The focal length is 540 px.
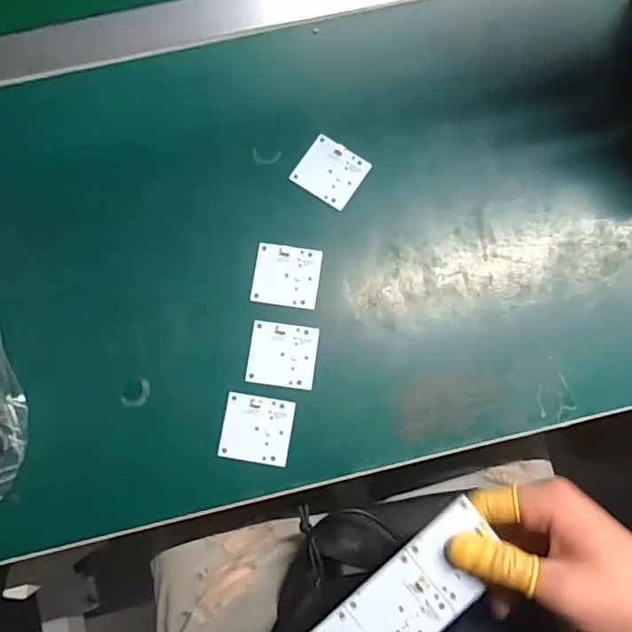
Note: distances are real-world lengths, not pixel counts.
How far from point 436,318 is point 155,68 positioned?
28.9 centimetres

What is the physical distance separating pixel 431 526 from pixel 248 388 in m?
0.154

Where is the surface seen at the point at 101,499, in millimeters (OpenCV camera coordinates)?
(-146, 125, 372)

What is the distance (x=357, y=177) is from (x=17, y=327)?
0.269 metres

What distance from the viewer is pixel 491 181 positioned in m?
0.411

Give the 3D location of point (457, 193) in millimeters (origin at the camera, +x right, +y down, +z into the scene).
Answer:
(106, -92, 409)

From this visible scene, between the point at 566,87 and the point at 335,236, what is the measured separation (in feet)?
0.699

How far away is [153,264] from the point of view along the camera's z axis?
15.73 inches

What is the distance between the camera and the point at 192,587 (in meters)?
0.447

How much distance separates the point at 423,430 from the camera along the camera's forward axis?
380mm

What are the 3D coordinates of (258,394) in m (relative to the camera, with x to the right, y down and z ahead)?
(-0.040, 0.055, 0.384)

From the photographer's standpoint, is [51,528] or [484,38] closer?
[51,528]

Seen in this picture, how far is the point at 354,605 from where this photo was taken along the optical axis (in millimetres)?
292

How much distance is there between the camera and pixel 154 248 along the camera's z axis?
1.317 ft

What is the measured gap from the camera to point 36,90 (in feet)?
1.365

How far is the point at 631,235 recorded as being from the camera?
0.402 m

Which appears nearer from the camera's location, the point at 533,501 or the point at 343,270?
the point at 533,501

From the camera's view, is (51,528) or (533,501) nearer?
(533,501)

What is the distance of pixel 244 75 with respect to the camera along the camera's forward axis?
0.424 meters

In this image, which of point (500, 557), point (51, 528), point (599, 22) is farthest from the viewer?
point (599, 22)

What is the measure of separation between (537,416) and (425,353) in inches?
3.47

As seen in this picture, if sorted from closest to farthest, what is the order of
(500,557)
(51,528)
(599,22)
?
(500,557) → (51,528) → (599,22)

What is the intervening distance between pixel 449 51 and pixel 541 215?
0.147 meters
